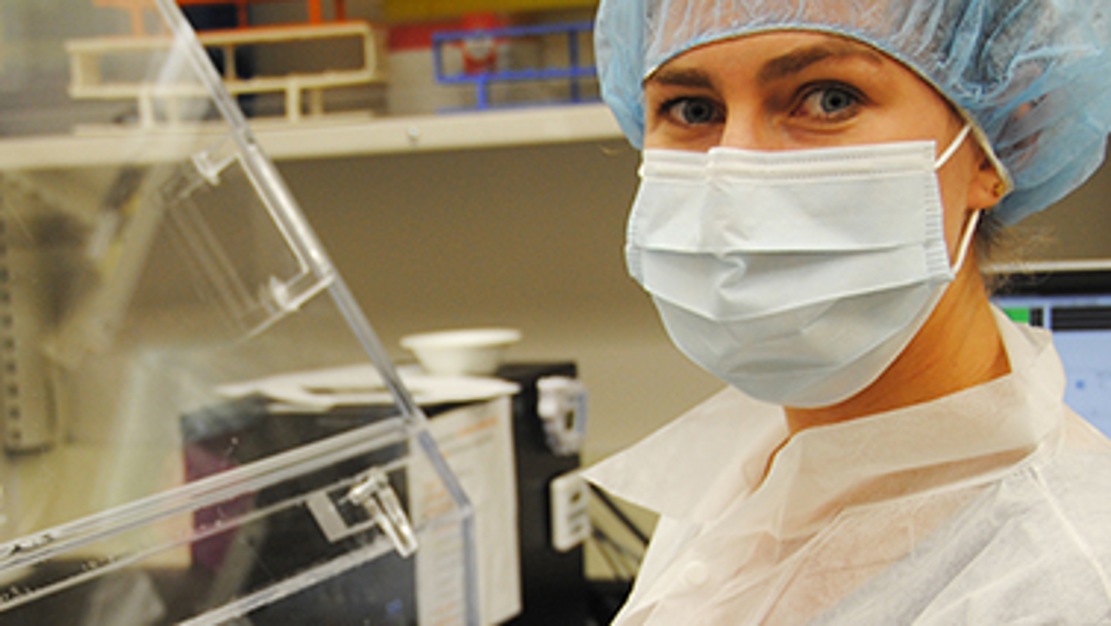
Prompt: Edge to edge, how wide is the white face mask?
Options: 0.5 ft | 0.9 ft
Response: 0.5 ft

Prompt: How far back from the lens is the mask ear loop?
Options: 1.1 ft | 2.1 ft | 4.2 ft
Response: 4.2 ft

